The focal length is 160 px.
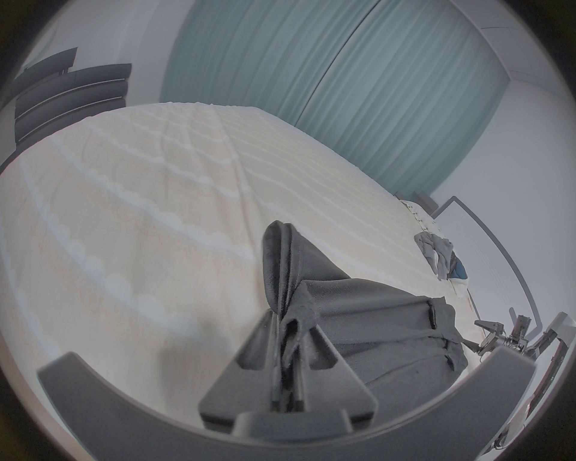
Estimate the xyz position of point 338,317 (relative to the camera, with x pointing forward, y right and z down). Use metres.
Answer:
(0.136, 0.049, 0.083)

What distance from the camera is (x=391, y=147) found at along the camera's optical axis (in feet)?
4.003

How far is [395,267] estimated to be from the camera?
0.302 metres

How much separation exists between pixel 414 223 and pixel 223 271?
1227mm

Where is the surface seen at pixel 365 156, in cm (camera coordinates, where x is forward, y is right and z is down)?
(132.4, 75.4, -72.4)

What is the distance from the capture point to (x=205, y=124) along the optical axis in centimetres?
31.6

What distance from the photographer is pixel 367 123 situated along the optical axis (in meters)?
1.133

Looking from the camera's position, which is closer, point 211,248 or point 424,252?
point 211,248

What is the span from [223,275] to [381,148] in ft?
5.536

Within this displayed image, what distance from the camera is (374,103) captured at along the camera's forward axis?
3.306ft

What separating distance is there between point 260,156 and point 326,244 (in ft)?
0.776

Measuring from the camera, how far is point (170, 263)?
0.106 meters

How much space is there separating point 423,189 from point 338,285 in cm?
205.5

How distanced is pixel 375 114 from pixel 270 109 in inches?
37.18

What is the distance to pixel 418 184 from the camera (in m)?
1.394

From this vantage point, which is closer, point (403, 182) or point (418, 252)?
point (418, 252)

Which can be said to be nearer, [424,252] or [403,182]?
[424,252]

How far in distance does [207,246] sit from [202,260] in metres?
0.015

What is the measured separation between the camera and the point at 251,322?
0.110 meters

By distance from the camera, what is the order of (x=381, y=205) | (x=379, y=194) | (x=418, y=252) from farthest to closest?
(x=379, y=194) → (x=381, y=205) → (x=418, y=252)

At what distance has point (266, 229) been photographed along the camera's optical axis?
0.178 m

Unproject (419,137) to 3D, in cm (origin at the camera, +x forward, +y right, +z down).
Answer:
(108.4, 128.4, -90.6)

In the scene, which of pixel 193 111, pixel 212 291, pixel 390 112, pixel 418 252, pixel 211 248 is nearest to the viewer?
pixel 212 291
